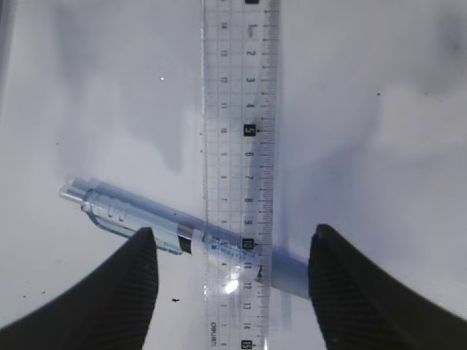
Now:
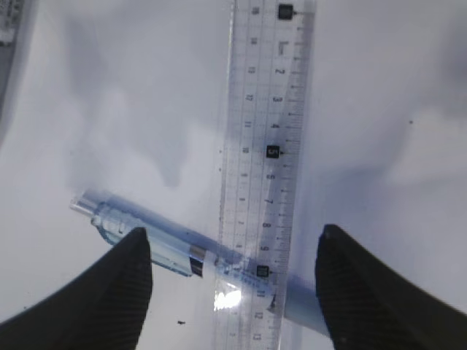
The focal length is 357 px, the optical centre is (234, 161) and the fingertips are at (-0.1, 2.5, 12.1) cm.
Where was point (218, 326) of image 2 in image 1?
[210, 299]
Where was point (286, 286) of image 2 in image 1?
[271, 257]
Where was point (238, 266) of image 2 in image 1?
[225, 241]
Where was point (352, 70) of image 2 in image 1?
[321, 47]
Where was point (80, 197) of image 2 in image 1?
[69, 186]
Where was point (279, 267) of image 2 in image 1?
[263, 239]
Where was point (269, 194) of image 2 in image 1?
[249, 170]
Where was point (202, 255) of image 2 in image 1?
[190, 233]
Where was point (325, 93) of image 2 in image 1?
[296, 72]
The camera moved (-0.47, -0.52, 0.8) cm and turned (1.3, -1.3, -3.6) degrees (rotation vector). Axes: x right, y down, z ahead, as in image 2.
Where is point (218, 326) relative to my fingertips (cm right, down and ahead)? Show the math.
Same point in image 1: (210, 299)
Lens distortion: small
Without the rotation = (210, 299) rotated by (-1.3, 1.3, 3.6) degrees = (209, 307)
Disparity in y = 307 − 326 = -19 px
Pixels from centre = 307 − 161 = 146 px
Depth = (focal length × move down − pixels from centre × move ahead) / disparity = (357 × (-0.52) − 146 × 0.8) / (-19) = (-185.64 − 116.8) / (-19) = -302.44 / (-19) = 15.9 cm
Right of the camera = (x − centre x) × depth / focal length = (218 − 234) × 15.9 / 357 = -0.7 cm
Down from the camera = (y − centre y) × depth / focal length = (326 − 161) × 15.9 / 357 = 7.3 cm
Offset = (right, down, depth) − fingertips = (-0.7, 7.3, 15.9) − (-0.1, 2.5, 12.1) = (-0.6, 4.8, 3.8) cm
If I closed now, would that point be between the fingertips? no
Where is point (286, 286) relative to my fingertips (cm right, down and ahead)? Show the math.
Same point in image 1: (271, 257)
Lens distortion: small
Without the rotation = (271, 257) rotated by (-1.3, 1.3, 3.6) degrees = (273, 268)
Disparity in y = 268 − 286 = -18 px
Pixels from centre = 268 − 161 = 107 px
Depth = (focal length × move down − pixels from centre × move ahead) / disparity = (357 × (-0.52) − 107 × 0.8) / (-18) = (-185.64 − 85.6) / (-18) = -271.24 / (-18) = 15.1 cm
Right of the camera = (x − centre x) × depth / focal length = (286 − 234) × 15.1 / 357 = 2.2 cm
Down from the camera = (y − centre y) × depth / focal length = (286 − 161) × 15.1 / 357 = 5.3 cm
Offset = (right, down, depth) − fingertips = (2.2, 5.3, 15.1) − (-0.1, 2.5, 12.1) = (2.3, 2.8, 3.0) cm
If I closed now, would that point be between the fingertips? no
